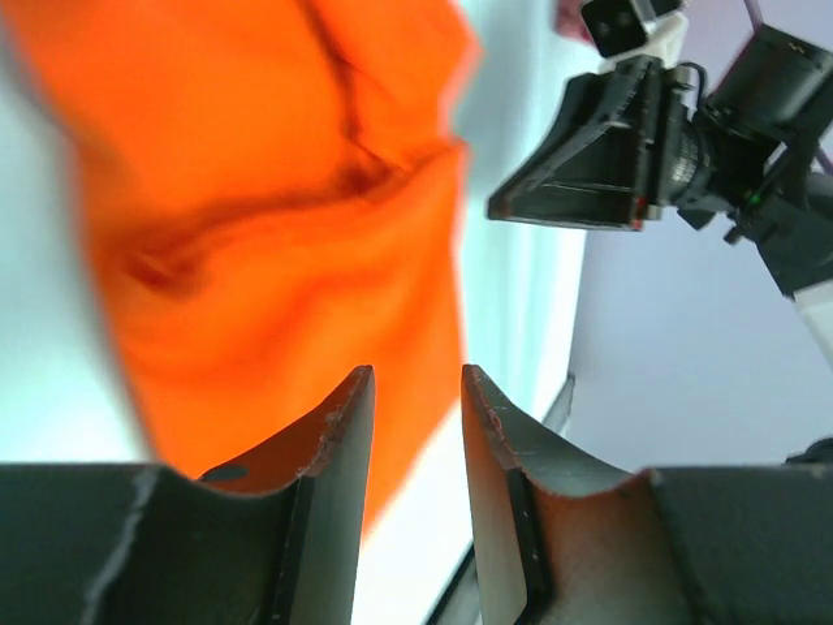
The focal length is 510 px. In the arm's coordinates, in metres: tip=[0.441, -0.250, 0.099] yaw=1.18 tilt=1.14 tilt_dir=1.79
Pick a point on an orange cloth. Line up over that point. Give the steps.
Orange cloth: at (270, 163)
Spot straight below the gripper: (253, 331)
Gap right in the picture ≈ 0.016 m
Gap up in the picture ≈ 0.056 m
Picture right, in the arm's axes = (cos(yaw), sin(yaw)) = (cos(1.18), sin(1.18)) = (0.381, 0.925)
Picture up, in the arm's axes = (-sin(yaw), cos(yaw)) = (-0.925, 0.381)
Move = gap right * picture right + gap up * picture up = 0.016 * (0.381, 0.925) + 0.056 * (-0.925, 0.381) = (-0.046, 0.036) m
Goal = tip + move = (0.441, -0.250) + (-0.046, 0.036) = (0.395, -0.214) m
Length of the move = sqrt((-0.046)^2 + 0.036^2) = 0.058 m
Lined up to begin with (within 0.02 m)? 0.058 >= 0.02, so no
